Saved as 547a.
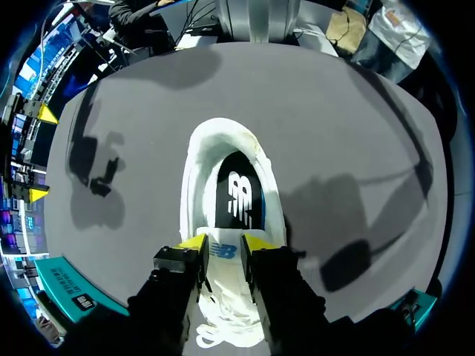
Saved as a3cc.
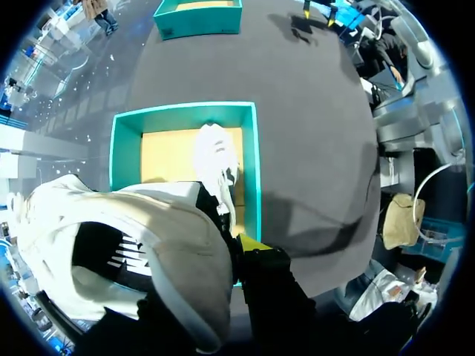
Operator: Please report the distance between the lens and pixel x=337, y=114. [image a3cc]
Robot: 44.0 cm.
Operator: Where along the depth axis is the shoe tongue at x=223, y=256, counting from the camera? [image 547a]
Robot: 11.5 cm.
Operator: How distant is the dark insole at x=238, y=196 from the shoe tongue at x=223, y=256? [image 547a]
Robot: 6.3 cm.
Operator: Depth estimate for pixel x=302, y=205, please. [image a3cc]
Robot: 42.5 cm.
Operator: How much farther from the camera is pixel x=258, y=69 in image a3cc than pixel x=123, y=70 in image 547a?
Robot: 13.1 cm.
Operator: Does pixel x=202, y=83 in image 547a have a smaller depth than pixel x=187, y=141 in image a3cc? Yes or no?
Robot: Yes.
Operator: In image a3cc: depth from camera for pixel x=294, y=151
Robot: 42.4 cm.
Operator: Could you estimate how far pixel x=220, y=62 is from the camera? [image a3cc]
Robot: 40.9 cm.
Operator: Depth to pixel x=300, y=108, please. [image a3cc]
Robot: 42.8 cm.
